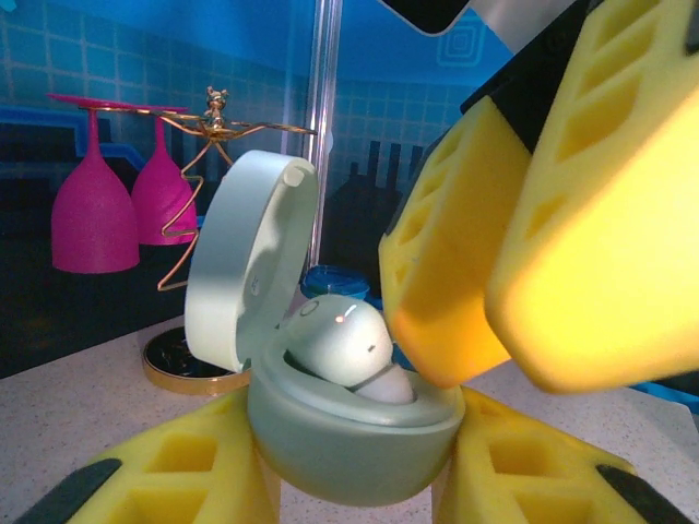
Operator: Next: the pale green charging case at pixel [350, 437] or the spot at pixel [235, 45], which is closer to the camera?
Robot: The pale green charging case at pixel [350, 437]
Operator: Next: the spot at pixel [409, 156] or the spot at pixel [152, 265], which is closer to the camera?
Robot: The spot at pixel [152, 265]
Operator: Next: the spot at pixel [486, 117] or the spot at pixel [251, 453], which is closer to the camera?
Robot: The spot at pixel [251, 453]
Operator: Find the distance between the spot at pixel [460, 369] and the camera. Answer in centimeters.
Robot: 7.3 centimeters
